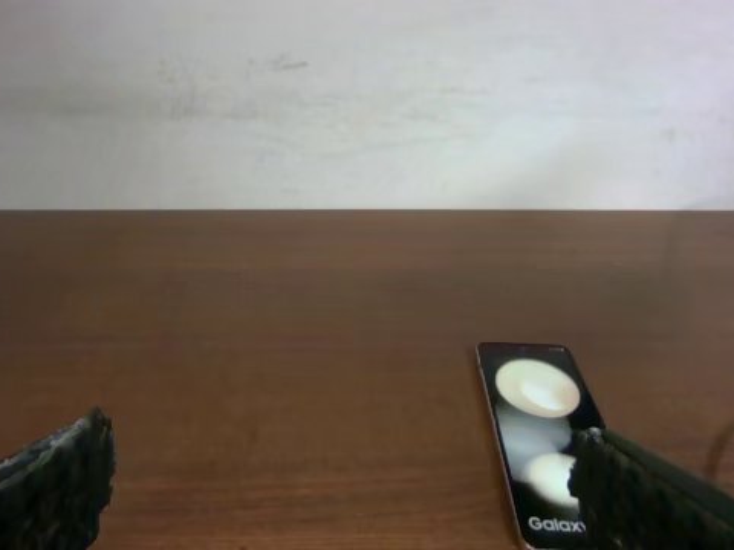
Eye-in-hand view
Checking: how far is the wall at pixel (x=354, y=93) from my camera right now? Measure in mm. 553 mm
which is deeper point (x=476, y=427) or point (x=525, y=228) point (x=525, y=228)
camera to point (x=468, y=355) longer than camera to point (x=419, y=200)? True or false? false
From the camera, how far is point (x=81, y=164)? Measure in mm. 574 mm
